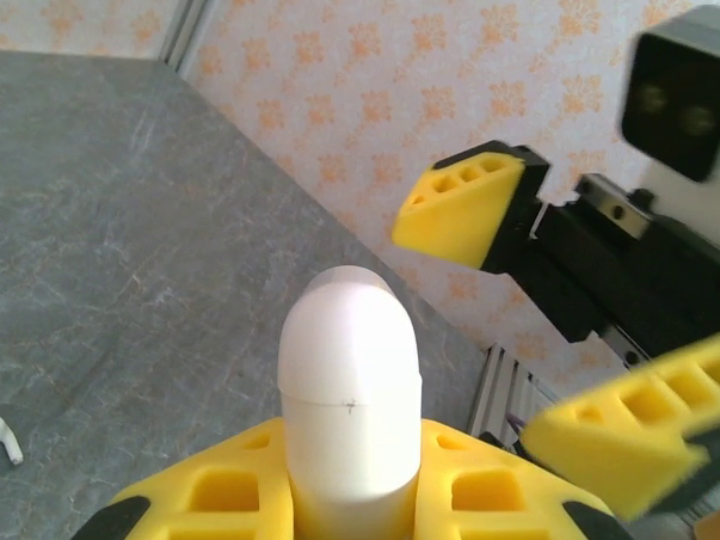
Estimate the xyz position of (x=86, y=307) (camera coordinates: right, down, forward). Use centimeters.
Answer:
(-22.5, 3.1, 37.8)

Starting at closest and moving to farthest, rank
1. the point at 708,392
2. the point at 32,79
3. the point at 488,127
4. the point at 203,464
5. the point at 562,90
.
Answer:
1. the point at 203,464
2. the point at 708,392
3. the point at 32,79
4. the point at 562,90
5. the point at 488,127

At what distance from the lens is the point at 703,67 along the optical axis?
0.459 feet

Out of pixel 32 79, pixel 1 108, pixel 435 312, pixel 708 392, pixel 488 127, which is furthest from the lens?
pixel 435 312

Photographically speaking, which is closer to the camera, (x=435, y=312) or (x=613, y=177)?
(x=613, y=177)

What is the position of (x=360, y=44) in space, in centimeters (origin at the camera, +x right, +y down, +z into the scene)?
(0.0, -33.1, 69.0)

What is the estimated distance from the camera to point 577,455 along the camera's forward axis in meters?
0.126

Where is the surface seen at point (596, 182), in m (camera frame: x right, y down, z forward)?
(0.103, -0.038, 0.207)

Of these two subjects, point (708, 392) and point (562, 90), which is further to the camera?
point (562, 90)

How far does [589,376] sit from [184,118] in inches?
28.37

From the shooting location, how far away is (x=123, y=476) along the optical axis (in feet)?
1.016

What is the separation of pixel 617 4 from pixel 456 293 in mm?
434

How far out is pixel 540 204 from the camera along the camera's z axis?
0.223 metres

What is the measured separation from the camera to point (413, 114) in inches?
27.34

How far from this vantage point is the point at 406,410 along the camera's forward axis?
6.6 cm

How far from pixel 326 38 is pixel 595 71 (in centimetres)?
37.6

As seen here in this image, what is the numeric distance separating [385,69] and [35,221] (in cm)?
49.8

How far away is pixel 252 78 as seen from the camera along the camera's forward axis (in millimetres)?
771

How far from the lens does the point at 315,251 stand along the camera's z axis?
2.096 ft

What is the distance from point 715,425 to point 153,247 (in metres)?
0.463

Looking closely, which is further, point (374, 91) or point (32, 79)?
point (374, 91)

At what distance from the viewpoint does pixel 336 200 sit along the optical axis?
788mm

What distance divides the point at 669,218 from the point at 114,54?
782mm
